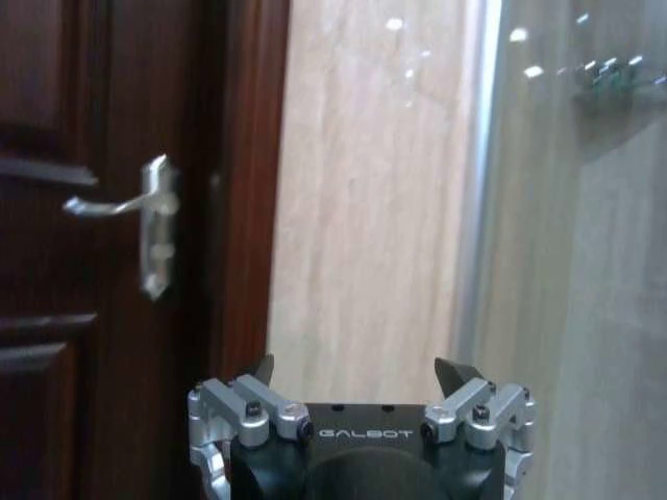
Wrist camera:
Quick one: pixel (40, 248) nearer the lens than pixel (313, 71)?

Yes.

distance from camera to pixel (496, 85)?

Its depth is about 757 millimeters.

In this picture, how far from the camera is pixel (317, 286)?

Around 536 millimeters.

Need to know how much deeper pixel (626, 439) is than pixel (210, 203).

It's 718 millimeters deeper.

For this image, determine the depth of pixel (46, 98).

Roughly 395 millimeters from the viewpoint.

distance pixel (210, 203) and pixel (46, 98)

Close to 199 millimeters.

